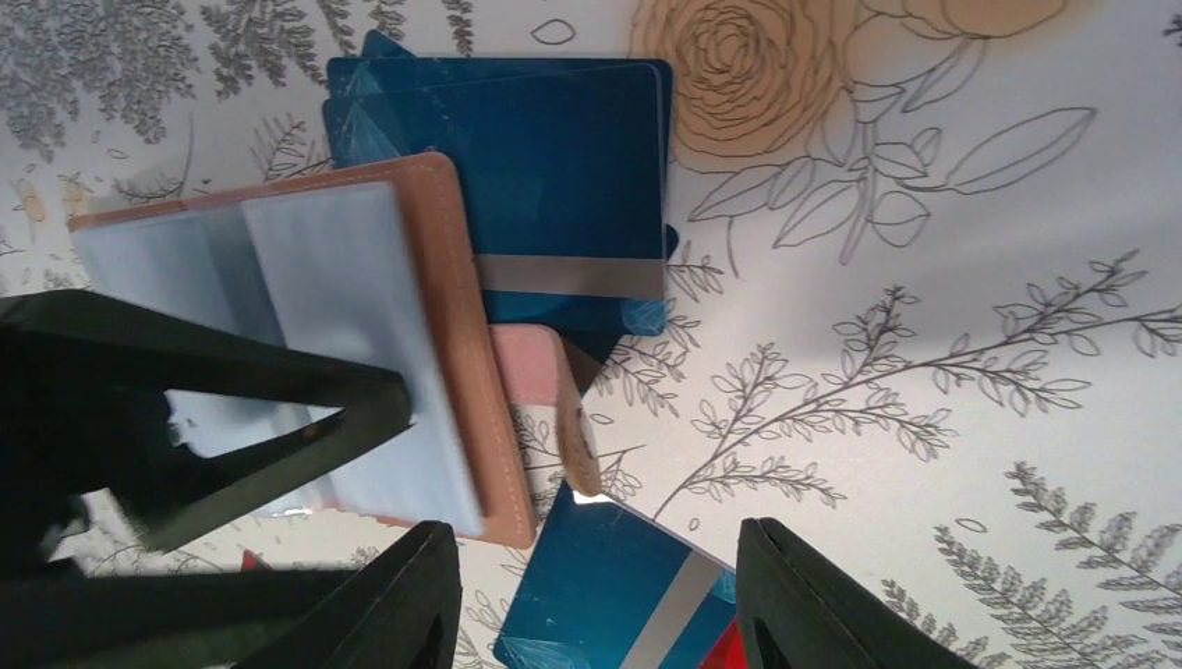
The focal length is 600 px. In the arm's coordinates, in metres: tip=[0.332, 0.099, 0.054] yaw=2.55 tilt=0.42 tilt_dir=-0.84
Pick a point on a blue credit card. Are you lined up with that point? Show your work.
Blue credit card: pixel (552, 138)
Spot straight below the gripper: (690, 425)
Offset right in the image ≈ -0.030 m
Offset up in the image ≈ 0.061 m
Image right, in the arm's axes = (cos(yaw), sin(yaw)) = (cos(2.55), sin(2.55)) = (-0.830, 0.558)
Image up, in the arm's axes = (-sin(yaw), cos(yaw)) = (-0.558, -0.830)
Move = offset right × image right + offset up × image up = -0.030 × (-0.830, 0.558) + 0.061 × (-0.558, -0.830) = (-0.009, -0.067) m
Target = tip + move = (0.332, 0.099) + (-0.009, -0.067) = (0.323, 0.032) m
Length of the move = √((-0.009)² + (-0.067)²) = 0.068 m
Lined up (within 0.02 m)? 0.068 ≥ 0.02, so no
